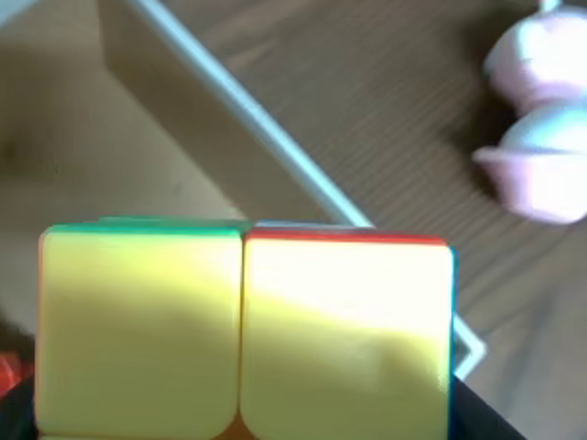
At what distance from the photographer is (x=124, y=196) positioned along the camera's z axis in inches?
11.06

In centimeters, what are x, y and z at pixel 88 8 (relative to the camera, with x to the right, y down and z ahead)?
(-7.6, -7.8, 22.2)

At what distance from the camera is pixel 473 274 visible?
31.3 centimetres

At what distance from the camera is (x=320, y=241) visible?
7.8cm

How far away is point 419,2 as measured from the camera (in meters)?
0.34

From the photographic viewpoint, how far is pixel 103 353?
76 millimetres

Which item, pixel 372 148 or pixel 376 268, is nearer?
pixel 376 268

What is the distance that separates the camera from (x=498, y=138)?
332 millimetres

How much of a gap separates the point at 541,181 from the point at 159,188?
0.551 ft

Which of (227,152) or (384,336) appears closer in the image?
(384,336)

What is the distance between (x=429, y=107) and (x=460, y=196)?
48 millimetres

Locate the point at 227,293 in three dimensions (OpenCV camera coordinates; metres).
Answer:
(-0.008, 0.009, 0.077)

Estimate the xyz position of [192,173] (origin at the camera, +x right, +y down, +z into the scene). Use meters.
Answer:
(-0.048, -0.022, 0.291)

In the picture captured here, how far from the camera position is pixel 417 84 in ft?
1.07

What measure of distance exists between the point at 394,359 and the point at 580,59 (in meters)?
0.26

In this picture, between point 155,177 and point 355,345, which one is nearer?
point 355,345

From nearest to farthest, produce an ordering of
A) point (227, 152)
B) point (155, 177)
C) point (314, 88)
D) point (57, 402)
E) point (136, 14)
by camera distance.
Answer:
point (57, 402), point (136, 14), point (227, 152), point (155, 177), point (314, 88)

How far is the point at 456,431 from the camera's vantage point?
83mm

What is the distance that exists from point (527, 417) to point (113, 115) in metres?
0.24

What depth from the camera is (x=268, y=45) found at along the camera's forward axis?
313mm

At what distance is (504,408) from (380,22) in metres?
0.20

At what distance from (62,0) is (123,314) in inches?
6.48

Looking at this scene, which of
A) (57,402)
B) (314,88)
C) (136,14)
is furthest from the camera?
(314,88)
